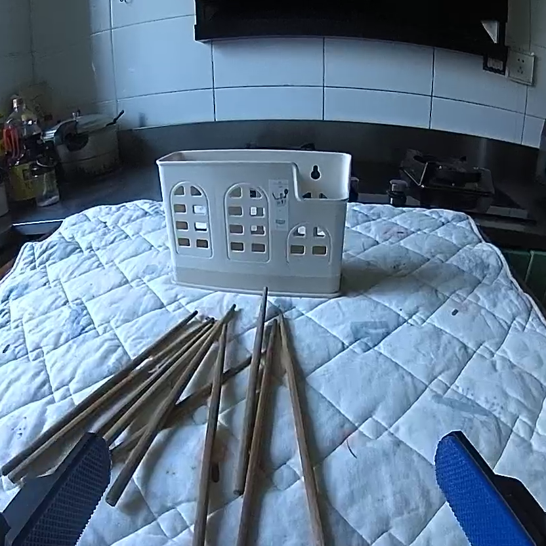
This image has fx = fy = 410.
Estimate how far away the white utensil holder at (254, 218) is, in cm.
42.8
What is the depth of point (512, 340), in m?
0.351
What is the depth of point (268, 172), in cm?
36.0
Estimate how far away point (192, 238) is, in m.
0.421
